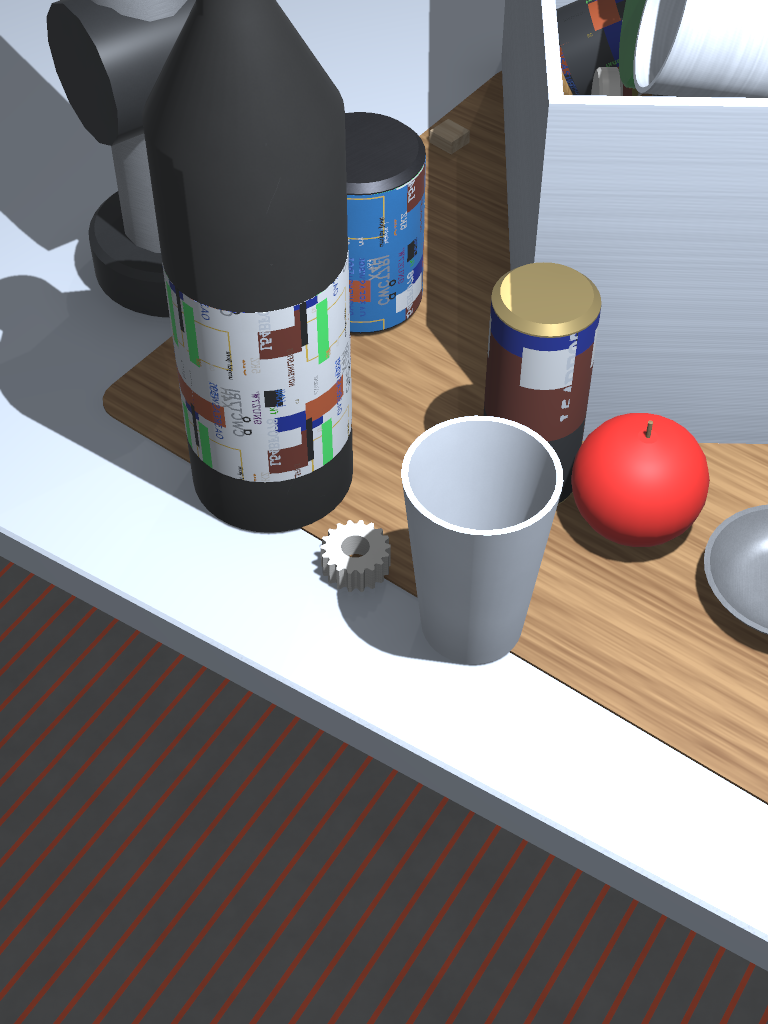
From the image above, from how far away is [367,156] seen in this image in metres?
0.856

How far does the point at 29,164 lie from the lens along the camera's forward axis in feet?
3.396

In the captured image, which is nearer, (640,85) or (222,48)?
(222,48)

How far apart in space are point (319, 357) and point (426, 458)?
0.074 m

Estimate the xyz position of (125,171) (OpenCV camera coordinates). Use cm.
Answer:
(-14.7, -19.4, 88.1)

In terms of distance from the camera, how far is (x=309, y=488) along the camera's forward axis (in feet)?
2.639

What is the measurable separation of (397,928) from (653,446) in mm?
1019

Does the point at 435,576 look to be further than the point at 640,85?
No

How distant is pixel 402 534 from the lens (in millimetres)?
821

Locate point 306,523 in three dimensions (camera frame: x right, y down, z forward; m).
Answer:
(-0.041, 0.006, 0.824)

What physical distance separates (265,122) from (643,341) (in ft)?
0.851

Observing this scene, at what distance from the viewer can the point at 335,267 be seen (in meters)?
0.714

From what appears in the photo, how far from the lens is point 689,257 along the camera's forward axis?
0.765 meters

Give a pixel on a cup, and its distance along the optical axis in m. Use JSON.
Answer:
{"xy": [471, 564], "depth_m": 0.694}

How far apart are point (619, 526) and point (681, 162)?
0.595 ft

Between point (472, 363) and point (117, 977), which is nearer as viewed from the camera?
point (472, 363)

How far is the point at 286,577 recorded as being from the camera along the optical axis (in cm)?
80.5

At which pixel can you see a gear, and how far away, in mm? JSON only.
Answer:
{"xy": [358, 566], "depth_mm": 787}

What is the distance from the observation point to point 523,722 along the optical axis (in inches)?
29.38
